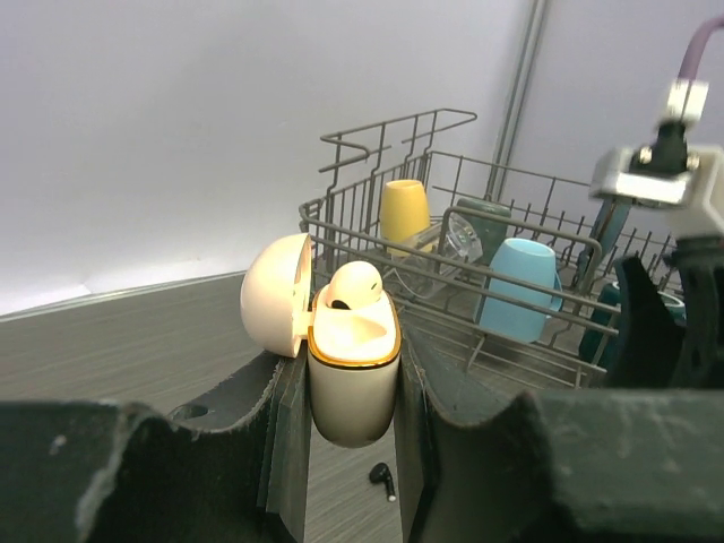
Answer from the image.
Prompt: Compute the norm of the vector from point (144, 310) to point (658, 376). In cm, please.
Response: 54.8

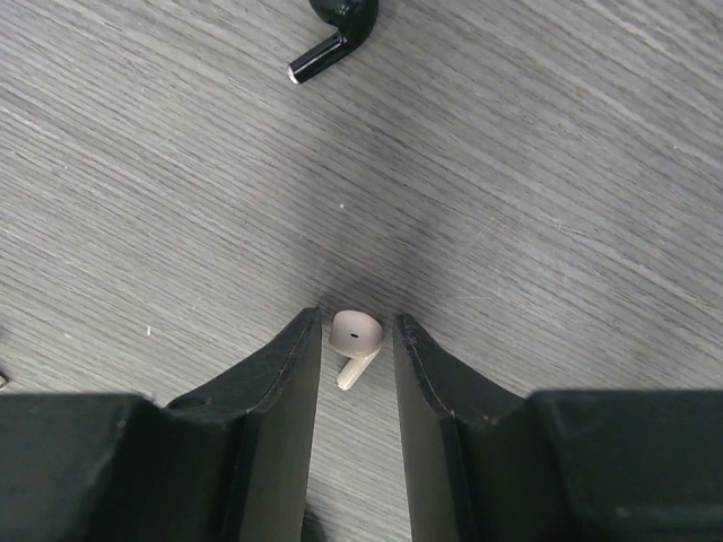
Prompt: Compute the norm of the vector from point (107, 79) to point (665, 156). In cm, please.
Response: 16.4

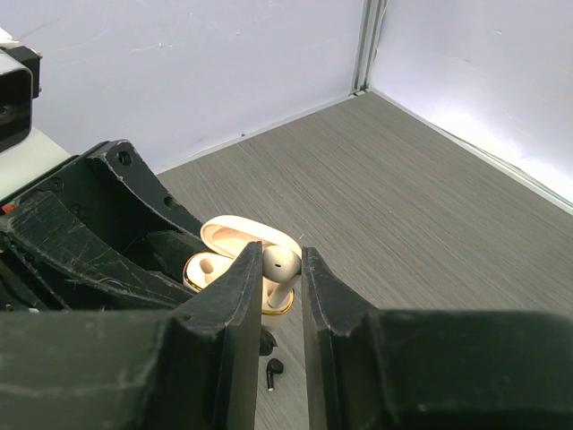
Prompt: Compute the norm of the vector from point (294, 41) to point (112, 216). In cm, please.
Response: 59.0

